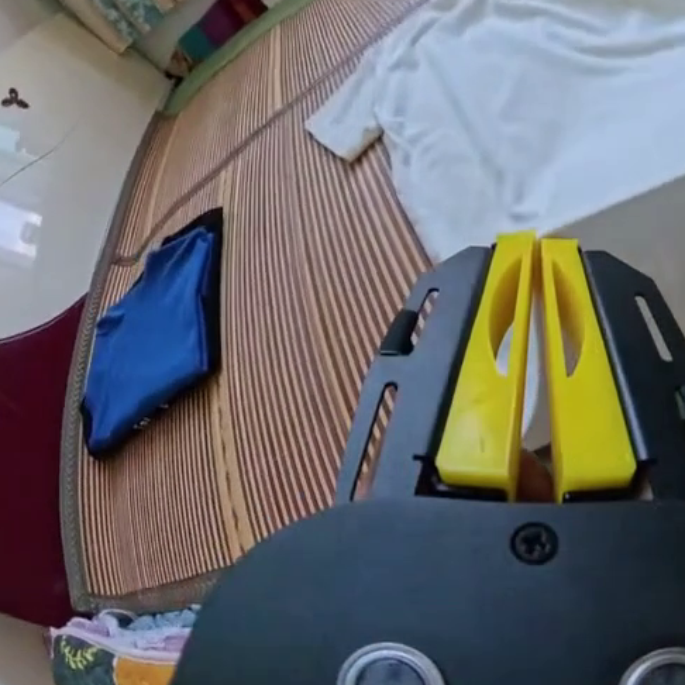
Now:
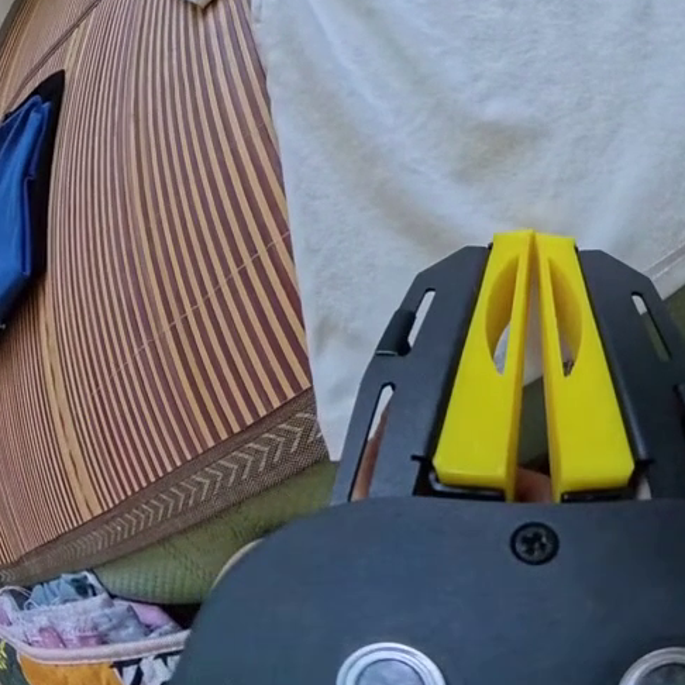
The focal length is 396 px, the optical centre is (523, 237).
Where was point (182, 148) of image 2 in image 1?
[352, 280]
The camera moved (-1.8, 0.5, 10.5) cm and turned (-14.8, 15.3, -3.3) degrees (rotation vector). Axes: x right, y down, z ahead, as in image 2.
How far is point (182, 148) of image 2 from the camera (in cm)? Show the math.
Same point in image 1: (352, 280)
Lens distortion: too large to triangulate
Estimated depth ~ 24.8 cm
